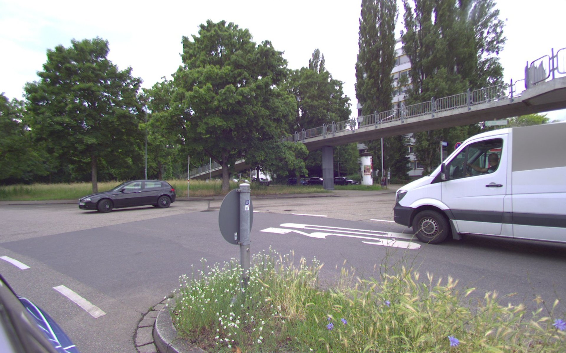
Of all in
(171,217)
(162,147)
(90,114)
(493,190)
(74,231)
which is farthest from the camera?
(162,147)

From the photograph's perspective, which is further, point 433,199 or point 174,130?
point 174,130

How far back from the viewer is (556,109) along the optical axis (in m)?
17.4

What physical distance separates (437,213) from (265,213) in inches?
269

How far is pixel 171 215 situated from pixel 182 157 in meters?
13.5

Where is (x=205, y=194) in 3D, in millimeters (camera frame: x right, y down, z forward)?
(-6052, 1524, 24466)

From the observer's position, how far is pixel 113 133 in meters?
25.0

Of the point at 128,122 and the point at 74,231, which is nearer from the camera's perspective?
the point at 74,231

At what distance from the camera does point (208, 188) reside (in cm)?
2828

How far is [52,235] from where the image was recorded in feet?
25.8

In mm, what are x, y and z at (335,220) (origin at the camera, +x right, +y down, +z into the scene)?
(1830, 1416, 9506)

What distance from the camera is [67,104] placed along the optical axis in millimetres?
20305

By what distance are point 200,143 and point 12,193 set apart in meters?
21.9

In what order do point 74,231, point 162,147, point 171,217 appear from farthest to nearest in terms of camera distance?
point 162,147
point 171,217
point 74,231

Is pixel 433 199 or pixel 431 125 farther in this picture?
pixel 431 125

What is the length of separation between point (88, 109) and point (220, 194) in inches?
443

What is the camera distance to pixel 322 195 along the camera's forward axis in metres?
24.0

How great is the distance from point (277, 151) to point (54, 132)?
1572 cm

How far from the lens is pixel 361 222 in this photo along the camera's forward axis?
916cm

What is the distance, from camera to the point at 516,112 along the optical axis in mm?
17828

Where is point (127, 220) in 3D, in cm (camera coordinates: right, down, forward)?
(-541, 158, 1054)

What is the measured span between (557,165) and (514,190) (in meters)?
0.69

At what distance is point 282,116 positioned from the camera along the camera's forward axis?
75.3 feet
